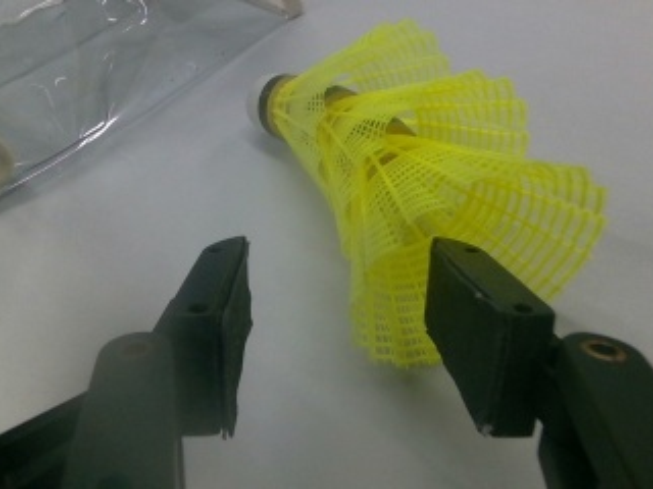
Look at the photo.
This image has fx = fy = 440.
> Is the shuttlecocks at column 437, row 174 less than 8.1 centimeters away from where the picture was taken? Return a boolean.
false
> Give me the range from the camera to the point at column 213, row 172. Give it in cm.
Depth: 19.0 centimeters.
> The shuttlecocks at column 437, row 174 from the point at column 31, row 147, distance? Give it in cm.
~20.6 centimeters
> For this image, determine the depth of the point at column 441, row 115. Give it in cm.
Around 14.6 centimeters.
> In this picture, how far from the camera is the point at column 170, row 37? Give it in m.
Approximately 0.267 meters.
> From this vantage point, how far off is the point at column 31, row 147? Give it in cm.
It's about 21.5 centimeters away.
